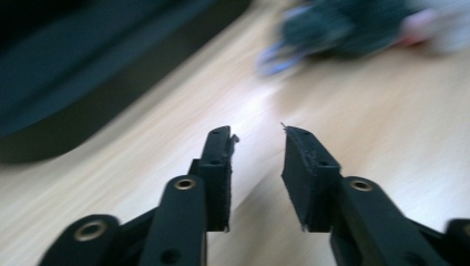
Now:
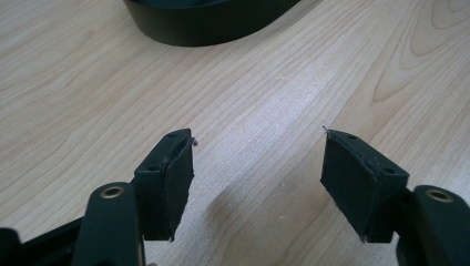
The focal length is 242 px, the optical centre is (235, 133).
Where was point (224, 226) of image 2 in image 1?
out of view
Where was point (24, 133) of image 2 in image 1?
out of view
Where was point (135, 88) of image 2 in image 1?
out of view
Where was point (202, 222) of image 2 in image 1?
out of view
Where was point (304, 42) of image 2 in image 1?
[134, 158]
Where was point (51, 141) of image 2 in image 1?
out of view
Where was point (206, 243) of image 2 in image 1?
out of view
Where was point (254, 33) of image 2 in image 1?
[87, 141]
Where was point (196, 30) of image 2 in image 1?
[3, 148]
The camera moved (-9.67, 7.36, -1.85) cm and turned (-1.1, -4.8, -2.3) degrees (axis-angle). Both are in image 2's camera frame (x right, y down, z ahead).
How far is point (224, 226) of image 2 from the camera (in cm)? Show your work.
Match in image 1: out of view, so can't triangulate
Estimated depth ≈ 11.3 cm
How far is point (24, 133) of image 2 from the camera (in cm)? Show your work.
Match in image 1: out of view, so can't triangulate
Estimated depth ≈ 16.1 cm
